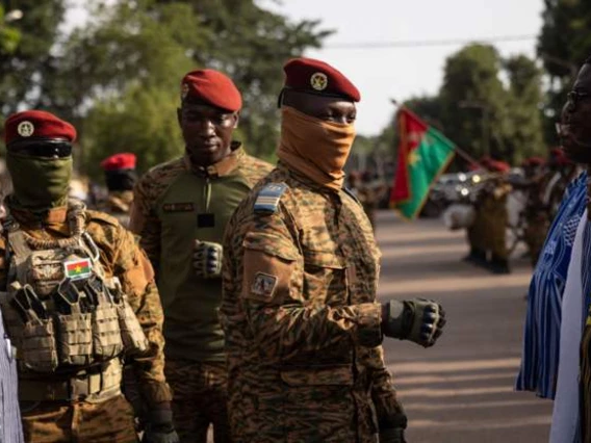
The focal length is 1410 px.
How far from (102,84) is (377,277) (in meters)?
53.3

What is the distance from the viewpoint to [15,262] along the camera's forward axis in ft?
14.8

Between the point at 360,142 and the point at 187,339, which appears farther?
the point at 360,142

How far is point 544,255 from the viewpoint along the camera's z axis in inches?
214

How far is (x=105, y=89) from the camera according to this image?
5732 centimetres

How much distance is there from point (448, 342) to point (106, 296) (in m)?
9.52

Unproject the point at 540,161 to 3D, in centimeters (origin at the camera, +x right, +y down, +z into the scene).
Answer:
(422, -103, 2436)

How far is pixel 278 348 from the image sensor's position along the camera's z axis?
163 inches

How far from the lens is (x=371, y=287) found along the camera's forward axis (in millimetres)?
4445

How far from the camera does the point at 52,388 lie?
4.54m

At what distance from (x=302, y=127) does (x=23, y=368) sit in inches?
45.8

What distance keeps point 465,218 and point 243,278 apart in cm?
1986

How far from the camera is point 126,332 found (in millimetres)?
4602

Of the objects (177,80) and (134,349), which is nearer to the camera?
(134,349)

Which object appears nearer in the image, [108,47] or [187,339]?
[187,339]

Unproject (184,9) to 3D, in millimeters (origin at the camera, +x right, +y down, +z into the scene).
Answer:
(-4476, -8554, 57097)

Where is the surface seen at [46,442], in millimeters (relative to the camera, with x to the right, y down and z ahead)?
(-798, 708, 4524)

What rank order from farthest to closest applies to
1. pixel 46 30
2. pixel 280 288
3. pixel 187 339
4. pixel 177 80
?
pixel 177 80 > pixel 46 30 > pixel 187 339 > pixel 280 288

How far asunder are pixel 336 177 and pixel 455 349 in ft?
29.3

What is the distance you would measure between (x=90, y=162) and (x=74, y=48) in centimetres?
735

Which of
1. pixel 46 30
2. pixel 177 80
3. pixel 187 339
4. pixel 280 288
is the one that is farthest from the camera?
pixel 177 80

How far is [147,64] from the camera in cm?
5582

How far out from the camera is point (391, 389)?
4.53 m
